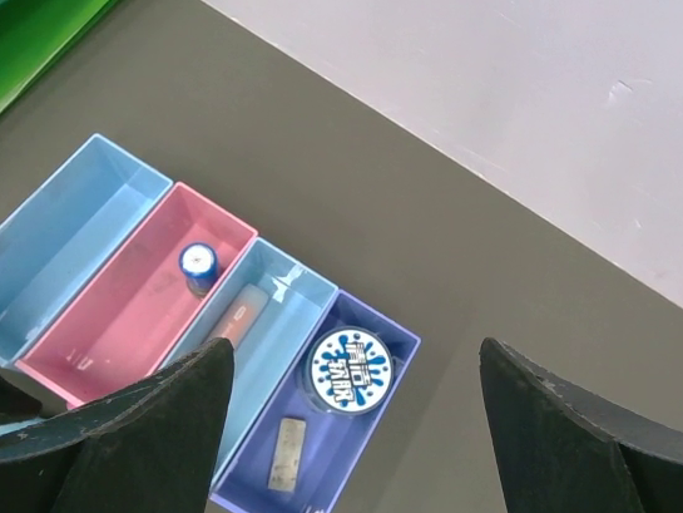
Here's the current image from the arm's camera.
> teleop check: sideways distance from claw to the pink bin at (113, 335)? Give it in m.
About 0.204 metres left, I think.
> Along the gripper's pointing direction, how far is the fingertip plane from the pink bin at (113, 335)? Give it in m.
About 0.143 metres along the axis.
